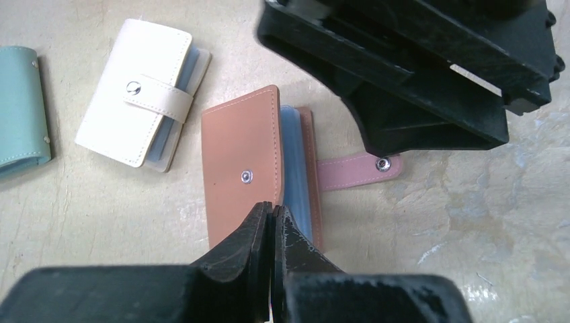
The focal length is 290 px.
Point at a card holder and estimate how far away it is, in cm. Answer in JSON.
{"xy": [24, 141], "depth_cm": 23.5}
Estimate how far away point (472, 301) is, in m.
0.18
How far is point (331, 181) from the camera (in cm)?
20.4
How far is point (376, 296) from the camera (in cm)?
3.1
